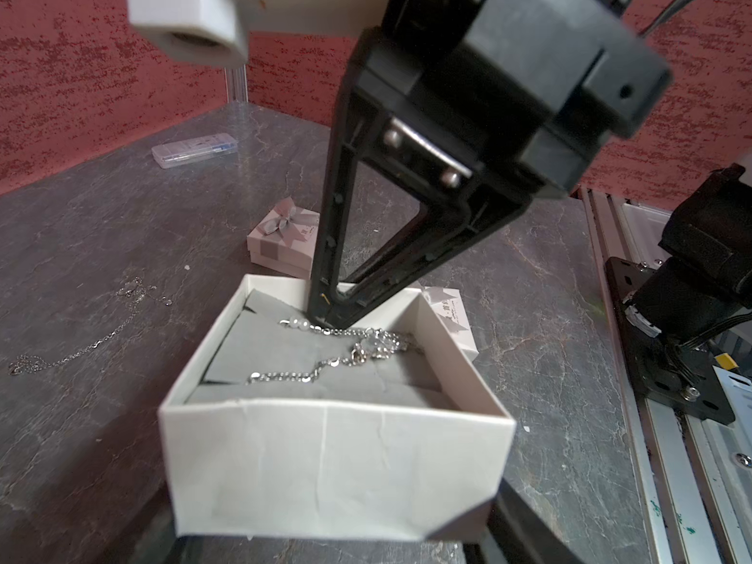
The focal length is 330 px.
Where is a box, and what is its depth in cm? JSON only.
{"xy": [294, 468], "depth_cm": 6.6}
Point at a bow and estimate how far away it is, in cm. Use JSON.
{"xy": [294, 216], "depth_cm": 36.8}
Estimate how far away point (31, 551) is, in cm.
18.3
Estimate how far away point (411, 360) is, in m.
0.12
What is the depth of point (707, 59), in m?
0.43
